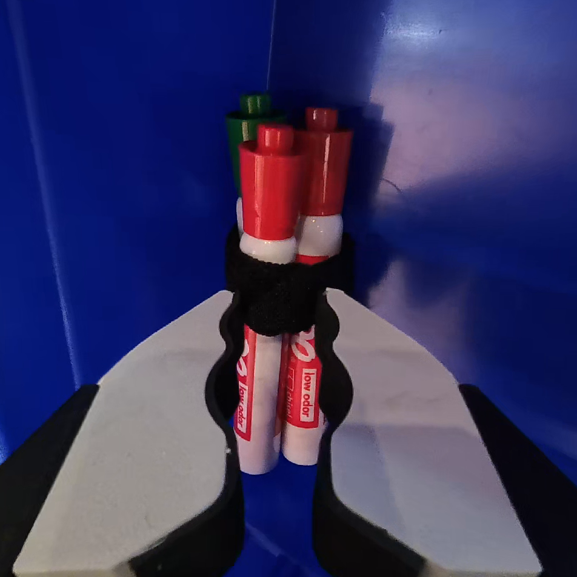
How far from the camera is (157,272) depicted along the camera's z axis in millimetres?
151

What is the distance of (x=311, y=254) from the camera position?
0.453 feet

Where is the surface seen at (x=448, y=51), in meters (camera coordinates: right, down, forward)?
(0.039, -0.057, 0.127)

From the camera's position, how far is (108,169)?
0.125 m

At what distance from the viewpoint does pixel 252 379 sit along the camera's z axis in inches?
5.76

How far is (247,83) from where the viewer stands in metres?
0.151

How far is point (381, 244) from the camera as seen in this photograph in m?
0.154

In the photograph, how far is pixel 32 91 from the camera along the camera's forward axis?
105mm

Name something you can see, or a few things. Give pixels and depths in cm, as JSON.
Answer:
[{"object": "black strap", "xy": [276, 285], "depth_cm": 13.3}]

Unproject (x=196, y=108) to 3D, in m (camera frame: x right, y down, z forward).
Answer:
(-0.026, -0.048, 0.140)

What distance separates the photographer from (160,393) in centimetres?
8.8
